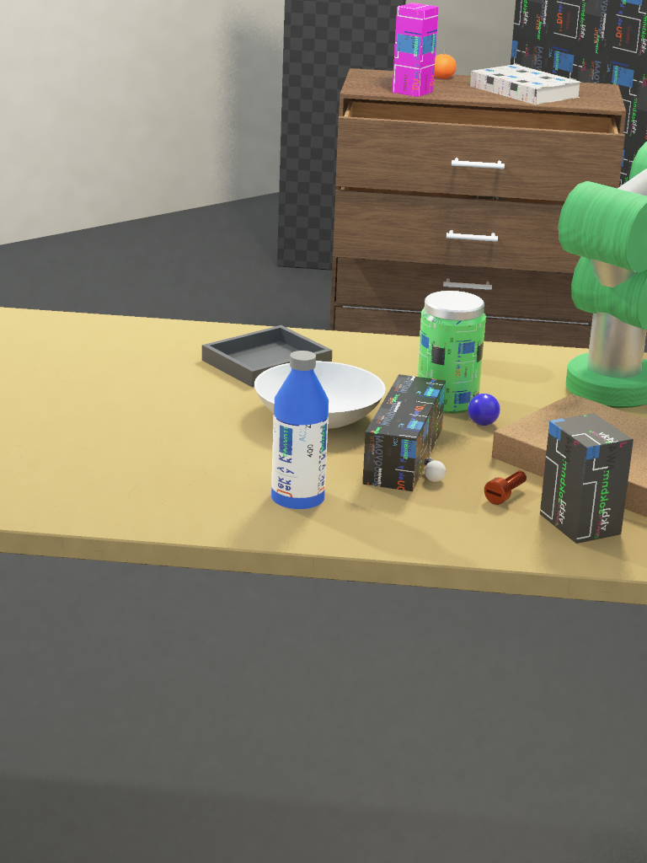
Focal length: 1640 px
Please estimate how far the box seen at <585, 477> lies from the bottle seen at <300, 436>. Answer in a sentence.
Taking depth into account, the box seen at <585, 477> and the bottle seen at <300, 436> are 0.33m apart.
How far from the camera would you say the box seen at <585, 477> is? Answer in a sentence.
Judging by eye, the box seen at <585, 477> is 1.86m from the camera.
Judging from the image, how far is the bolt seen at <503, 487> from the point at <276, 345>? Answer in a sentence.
The direct distance between the bolt seen at <503, 487> and the point at <276, 345> works out to 0.57m.
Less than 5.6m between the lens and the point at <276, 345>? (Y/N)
Y
